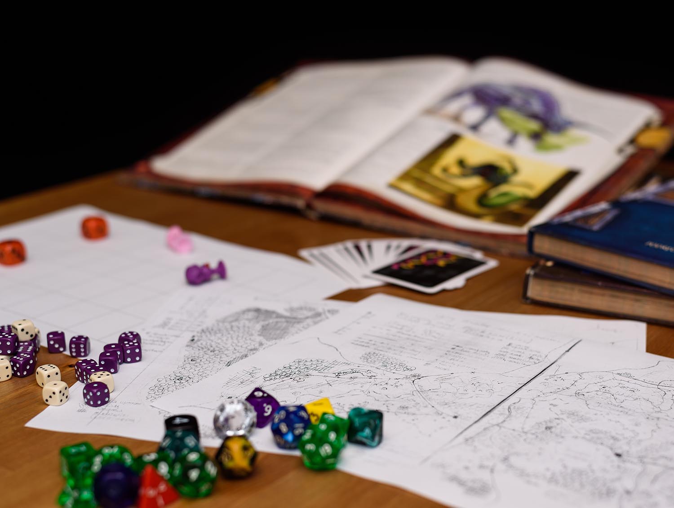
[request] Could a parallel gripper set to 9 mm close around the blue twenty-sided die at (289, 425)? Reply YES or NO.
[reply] NO
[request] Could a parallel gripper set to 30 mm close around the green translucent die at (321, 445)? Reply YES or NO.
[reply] YES
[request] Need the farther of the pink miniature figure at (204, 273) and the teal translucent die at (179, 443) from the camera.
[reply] the pink miniature figure
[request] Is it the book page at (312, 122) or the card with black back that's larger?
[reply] the book page
